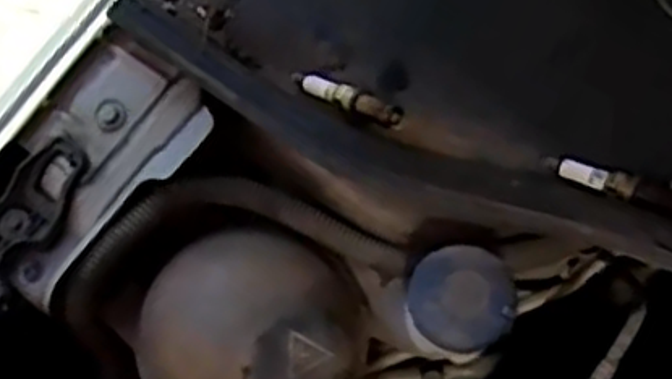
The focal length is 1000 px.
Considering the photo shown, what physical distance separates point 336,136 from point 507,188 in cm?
9.9

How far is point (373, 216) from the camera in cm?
60.7

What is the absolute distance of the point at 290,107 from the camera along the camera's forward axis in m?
0.566

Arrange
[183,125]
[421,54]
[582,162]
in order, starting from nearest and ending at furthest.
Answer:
[582,162] < [421,54] < [183,125]

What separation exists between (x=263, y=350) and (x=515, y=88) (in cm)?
19.7

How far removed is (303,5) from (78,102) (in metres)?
0.152

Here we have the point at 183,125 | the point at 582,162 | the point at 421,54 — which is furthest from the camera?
the point at 183,125

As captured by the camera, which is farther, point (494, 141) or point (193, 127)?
point (193, 127)

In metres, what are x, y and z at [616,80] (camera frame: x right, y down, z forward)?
(0.142, -0.055, 0.503)

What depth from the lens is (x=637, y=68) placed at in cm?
49.7

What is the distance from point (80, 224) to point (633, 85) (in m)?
0.327

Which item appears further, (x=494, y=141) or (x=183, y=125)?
(x=183, y=125)

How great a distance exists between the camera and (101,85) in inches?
24.59

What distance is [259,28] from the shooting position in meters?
0.595

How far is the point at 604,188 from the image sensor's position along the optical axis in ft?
1.632

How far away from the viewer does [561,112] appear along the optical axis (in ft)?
1.685

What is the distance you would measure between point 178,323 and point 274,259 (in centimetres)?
6.7

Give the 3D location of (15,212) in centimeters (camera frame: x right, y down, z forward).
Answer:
(-19.8, 1.5, 63.1)

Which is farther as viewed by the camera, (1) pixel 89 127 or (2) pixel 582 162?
(1) pixel 89 127

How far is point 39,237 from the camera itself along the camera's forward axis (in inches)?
24.54

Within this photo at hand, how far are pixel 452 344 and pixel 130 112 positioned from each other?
247mm

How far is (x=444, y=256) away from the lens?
1.719ft

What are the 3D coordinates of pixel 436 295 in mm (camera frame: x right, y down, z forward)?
(53, 56, 525)
